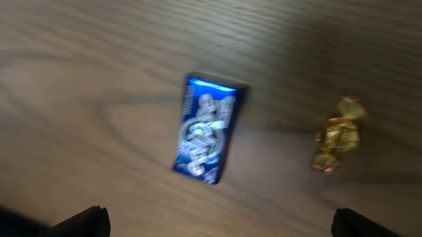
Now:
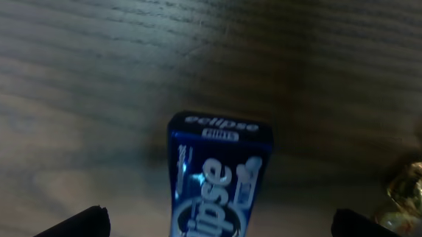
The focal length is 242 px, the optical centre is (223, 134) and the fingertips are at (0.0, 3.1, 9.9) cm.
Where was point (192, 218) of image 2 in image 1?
[190, 132]
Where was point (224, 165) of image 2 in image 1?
[212, 99]
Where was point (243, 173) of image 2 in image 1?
[224, 104]
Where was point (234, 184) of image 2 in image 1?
[218, 111]
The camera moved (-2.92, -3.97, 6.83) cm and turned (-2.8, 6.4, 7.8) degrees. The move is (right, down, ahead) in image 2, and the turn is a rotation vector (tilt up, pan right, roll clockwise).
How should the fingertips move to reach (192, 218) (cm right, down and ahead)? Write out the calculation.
In image 1: (190, 132)
Lens distortion: small
Corrected for the turn = (190, 132) rotated by (2.8, -6.4, -7.8) degrees = (161, 126)
Shift in y = 126 − 218 = -92 px
Pixels from centre = 126 − 134 = -8 px
Depth = (focal length × move down − pixels from centre × move ahead) / shift = (242 × (-3.97) − (-8) × 6.83) / (-92) = (-960.74 − (-54.64)) / (-92) = -906.1 / (-92) = 9.8 cm
Right of the camera = (x − centre x) × depth / focal length = (192 − 223) × 9.8 / 242 = -1.3 cm
Down from the camera = (y − centre y) × depth / focal length = (218 − 134) × 9.8 / 242 = 3.4 cm
From the fingertips = (right, down, depth) − fingertips = (-1.3, 3.4, 9.8) − (0.0, 3.1, 9.9) = (-1.3, 0.3, -0.1) cm
Between the fingers? yes
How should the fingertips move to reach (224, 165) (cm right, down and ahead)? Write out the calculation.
In image 1: (212, 99)
Lens distortion: small
Corrected for the turn = (212, 99) rotated by (2.8, -6.4, -7.8) degrees = (179, 90)
Shift in y = 90 − 165 = -75 px
Pixels from centre = 90 − 134 = -44 px
Depth = (focal length × move down − pixels from centre × move ahead) / shift = (242 × (-3.97) − (-44) × 6.83) / (-75) = (-960.74 − (-300.52)) / (-75) = -660.22 / (-75) = 8.8 cm
Right of the camera = (x − centre x) × depth / focal length = (224 − 223) × 8.8 / 242 = 0.0 cm
Down from the camera = (y − centre y) × depth / focal length = (165 − 134) × 8.8 / 242 = 1.1 cm
From the fingertips = (right, down, depth) − fingertips = (0.0, 1.1, 8.8) − (0.0, 3.1, 9.9) = (0.0, -2.0, -1.1) cm
Between the fingers? no
